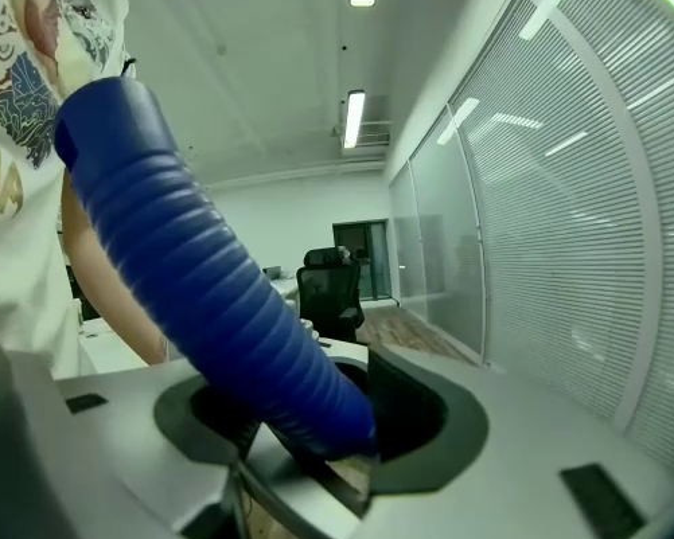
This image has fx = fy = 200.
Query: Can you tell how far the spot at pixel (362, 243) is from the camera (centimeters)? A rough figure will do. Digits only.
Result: 454
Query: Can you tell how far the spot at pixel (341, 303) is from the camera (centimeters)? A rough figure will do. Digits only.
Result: 169
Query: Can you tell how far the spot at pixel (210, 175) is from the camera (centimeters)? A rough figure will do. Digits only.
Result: 391
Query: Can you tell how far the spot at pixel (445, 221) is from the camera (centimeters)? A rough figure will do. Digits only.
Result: 207
